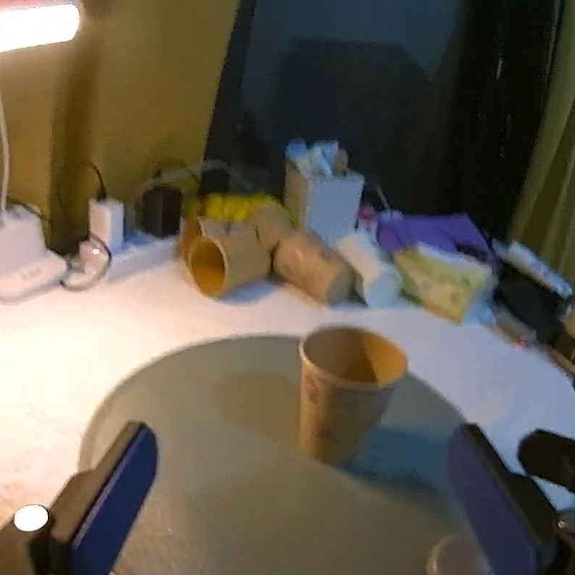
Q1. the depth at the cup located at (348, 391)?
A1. The cup located at (348, 391) lies at roughly 26.4cm from the camera.

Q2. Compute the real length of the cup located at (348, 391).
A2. Lengthwise, the cup located at (348, 391) comes in at around 9.9cm.

